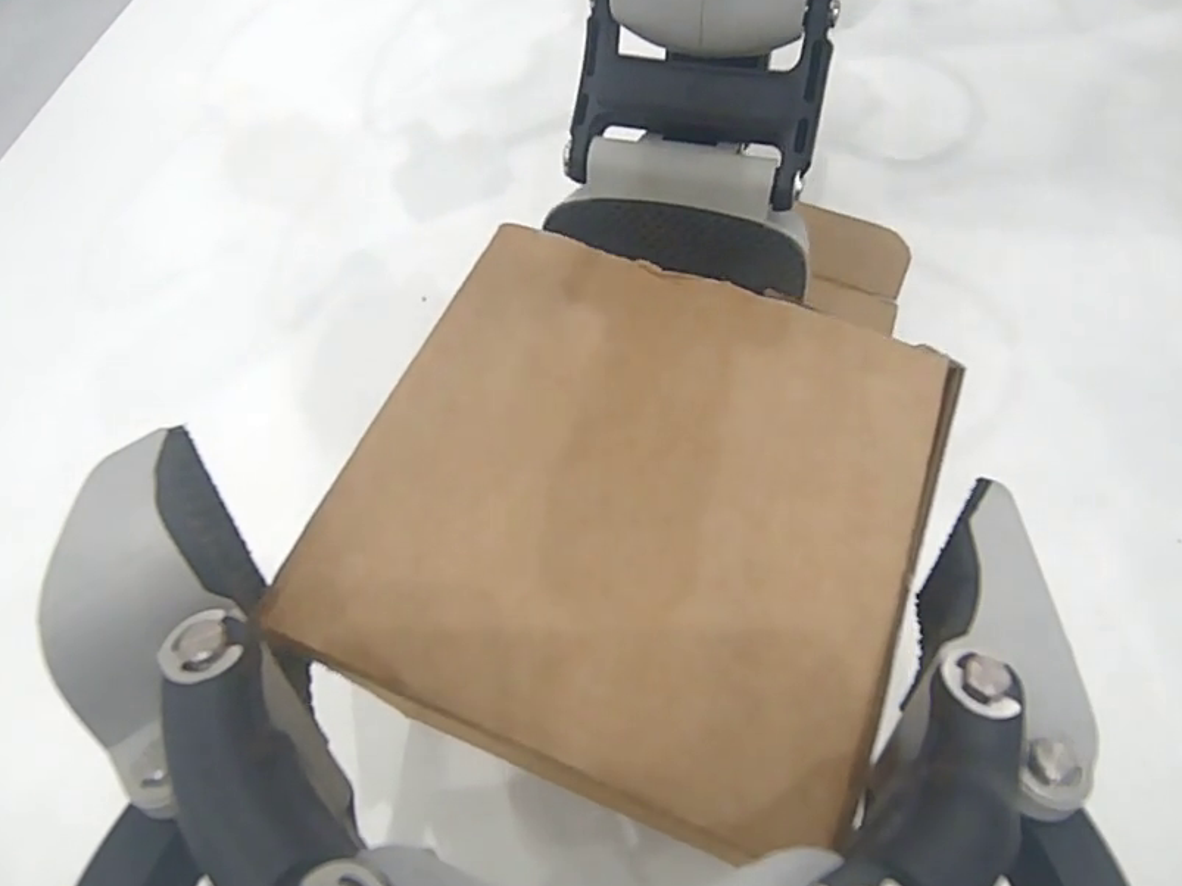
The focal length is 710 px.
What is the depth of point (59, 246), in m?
0.241
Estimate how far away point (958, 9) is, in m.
0.291
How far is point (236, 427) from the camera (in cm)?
20.2
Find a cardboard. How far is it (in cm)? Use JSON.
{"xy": [624, 532], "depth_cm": 9.5}
